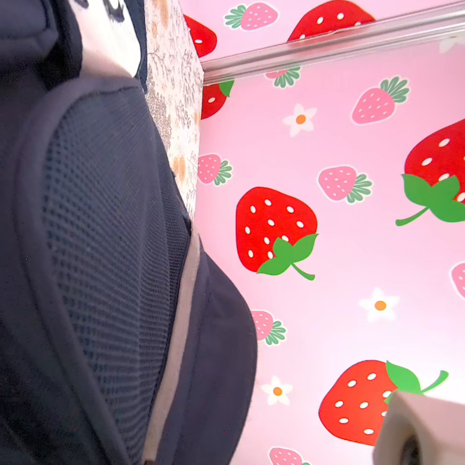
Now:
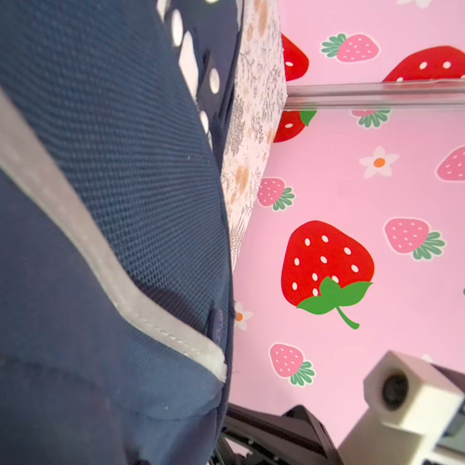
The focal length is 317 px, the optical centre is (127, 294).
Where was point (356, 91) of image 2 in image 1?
[266, 55]
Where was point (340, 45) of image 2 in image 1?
[241, 15]
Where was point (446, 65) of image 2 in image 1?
[340, 16]
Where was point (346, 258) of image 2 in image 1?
[291, 216]
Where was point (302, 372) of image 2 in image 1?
[275, 332]
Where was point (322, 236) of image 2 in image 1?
[264, 201]
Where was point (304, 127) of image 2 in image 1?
[225, 98]
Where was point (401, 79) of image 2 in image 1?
[303, 36]
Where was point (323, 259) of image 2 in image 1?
[270, 222]
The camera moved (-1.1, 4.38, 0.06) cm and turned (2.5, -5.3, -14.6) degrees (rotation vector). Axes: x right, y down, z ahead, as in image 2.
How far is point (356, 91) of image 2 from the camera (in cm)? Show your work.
In image 1: (266, 55)
Lens distortion: small, but non-square pixels can throw off triangulation
Estimated depth ≈ 65.0 cm
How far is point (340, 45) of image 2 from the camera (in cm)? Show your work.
In image 1: (241, 15)
Lens distortion: small, but non-square pixels can throw off triangulation
Estimated depth ≈ 57.8 cm
